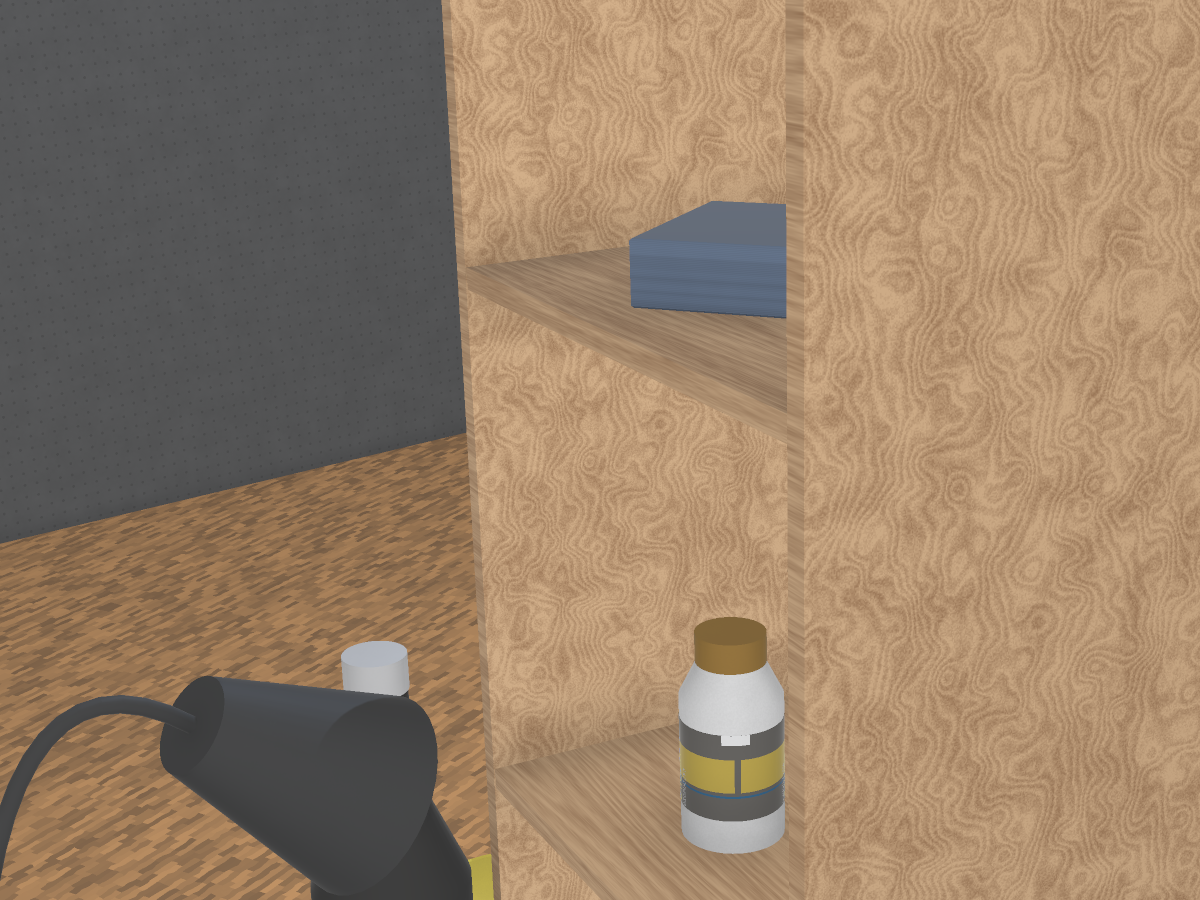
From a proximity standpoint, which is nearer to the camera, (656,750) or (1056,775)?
(1056,775)

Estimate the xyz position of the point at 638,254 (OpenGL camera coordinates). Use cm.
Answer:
(1.4, 7.3, -69.7)

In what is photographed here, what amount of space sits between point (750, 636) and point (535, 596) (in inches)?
4.75

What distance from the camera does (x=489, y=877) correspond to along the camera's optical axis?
1.180 meters

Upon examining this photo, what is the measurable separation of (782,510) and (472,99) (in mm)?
254

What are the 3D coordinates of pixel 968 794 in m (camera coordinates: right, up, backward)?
(0.123, -0.115, -0.623)

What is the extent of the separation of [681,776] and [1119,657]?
21.7cm

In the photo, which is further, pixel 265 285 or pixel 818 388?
pixel 265 285

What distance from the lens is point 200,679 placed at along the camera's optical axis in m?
0.730

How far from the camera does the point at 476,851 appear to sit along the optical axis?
2.522 meters

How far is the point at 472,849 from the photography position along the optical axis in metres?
2.528

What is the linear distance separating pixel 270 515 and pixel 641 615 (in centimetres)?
308.4

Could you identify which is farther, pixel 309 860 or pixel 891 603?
pixel 309 860

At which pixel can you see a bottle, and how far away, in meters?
[732,740], 0.762 meters

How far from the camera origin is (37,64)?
11.793ft

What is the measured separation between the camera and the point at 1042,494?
60.3cm

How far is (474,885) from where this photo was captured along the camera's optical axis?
3.856 ft

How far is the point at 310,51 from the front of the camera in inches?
154.88
